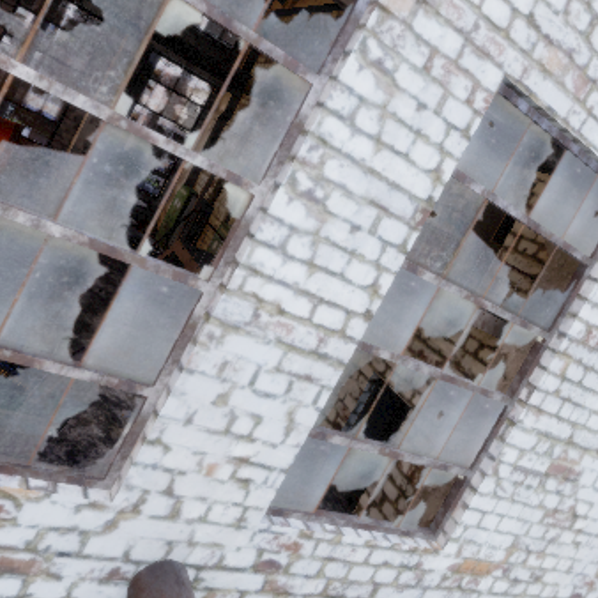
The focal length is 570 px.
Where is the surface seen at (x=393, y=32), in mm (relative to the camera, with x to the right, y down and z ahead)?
(815, -2302, 4600)

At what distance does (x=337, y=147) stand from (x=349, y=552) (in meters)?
4.75

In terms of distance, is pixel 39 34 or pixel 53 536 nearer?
pixel 53 536

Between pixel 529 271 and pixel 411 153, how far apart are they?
454cm

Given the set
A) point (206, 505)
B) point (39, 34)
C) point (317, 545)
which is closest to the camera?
point (206, 505)

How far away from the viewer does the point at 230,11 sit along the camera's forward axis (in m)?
20.8

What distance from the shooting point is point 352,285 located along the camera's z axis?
5.50 meters

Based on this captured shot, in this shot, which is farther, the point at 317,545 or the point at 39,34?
the point at 39,34

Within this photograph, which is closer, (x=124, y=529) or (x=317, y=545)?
(x=124, y=529)

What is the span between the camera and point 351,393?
11.3 metres

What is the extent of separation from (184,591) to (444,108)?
16.7 ft

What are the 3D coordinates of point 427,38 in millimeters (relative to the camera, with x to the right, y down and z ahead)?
(1141, -2329, 4753)

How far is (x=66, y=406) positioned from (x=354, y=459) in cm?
582

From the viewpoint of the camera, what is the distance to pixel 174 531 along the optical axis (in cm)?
577

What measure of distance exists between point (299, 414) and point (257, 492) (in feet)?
2.99

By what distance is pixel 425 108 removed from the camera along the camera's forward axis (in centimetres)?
504

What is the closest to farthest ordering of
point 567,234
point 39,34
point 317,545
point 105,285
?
point 317,545
point 567,234
point 105,285
point 39,34

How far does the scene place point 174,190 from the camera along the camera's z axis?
2279 centimetres

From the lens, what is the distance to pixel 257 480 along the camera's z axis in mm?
5964

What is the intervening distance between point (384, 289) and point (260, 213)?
157cm

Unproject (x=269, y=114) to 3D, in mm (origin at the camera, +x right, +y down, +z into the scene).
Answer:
(-1006, -6398, 18722)

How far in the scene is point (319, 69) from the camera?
4659 millimetres

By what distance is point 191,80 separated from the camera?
39.7 m
